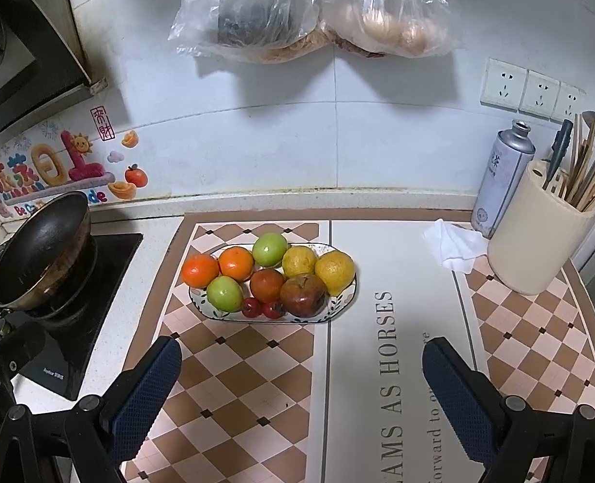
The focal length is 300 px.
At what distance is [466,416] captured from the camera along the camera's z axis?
7.1 cm

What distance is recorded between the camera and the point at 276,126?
50.5 centimetres

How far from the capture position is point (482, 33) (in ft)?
1.063

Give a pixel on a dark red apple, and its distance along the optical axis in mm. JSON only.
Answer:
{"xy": [303, 295], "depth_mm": 408}

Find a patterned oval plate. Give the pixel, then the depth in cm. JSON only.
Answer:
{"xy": [343, 303], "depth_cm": 43.7}

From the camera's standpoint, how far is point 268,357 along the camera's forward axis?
41.0 centimetres

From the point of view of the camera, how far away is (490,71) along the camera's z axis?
36.9 cm

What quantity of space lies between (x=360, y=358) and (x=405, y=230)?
0.915ft

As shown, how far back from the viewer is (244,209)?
0.636m

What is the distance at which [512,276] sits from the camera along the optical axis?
1.395ft

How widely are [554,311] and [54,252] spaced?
41.53 inches

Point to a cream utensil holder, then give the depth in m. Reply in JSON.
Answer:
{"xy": [540, 236], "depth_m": 0.352}

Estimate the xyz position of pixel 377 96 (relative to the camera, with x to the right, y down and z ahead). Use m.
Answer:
(0.131, -0.244, 0.447)

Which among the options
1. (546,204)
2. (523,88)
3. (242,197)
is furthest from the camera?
(242,197)

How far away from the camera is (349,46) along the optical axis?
0.362m

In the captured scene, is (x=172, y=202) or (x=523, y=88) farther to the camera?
(x=172, y=202)

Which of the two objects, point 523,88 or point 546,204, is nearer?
point 546,204

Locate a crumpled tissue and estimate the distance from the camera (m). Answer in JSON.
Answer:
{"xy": [452, 245], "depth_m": 0.507}

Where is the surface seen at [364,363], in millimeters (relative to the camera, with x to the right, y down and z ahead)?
(94, 171, 391)

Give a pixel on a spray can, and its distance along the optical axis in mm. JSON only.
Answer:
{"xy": [503, 177], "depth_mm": 433}

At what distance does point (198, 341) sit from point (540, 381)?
556 mm

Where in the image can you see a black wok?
[41, 250]

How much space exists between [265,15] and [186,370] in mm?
494
